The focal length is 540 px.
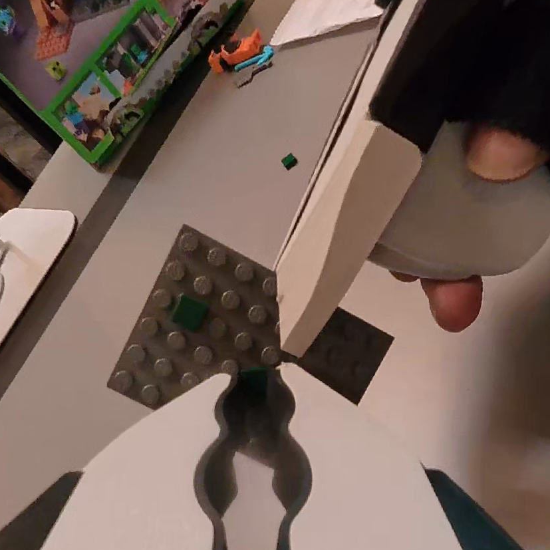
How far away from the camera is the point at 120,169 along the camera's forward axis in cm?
48.8

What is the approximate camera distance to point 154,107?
0.518 m

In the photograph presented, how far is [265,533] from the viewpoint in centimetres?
20.2

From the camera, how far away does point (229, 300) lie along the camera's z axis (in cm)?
14.5

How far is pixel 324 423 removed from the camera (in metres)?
0.104

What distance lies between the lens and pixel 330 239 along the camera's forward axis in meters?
0.128

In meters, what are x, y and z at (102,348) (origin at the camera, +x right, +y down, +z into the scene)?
(-0.113, 0.050, 0.347)

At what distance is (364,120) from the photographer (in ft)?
0.408

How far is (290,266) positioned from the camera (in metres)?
0.138

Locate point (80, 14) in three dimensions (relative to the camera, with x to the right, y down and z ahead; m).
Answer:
(-0.149, -0.186, 0.472)

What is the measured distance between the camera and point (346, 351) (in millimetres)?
150

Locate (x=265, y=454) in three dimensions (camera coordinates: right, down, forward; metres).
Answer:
(-0.002, 0.050, 0.142)
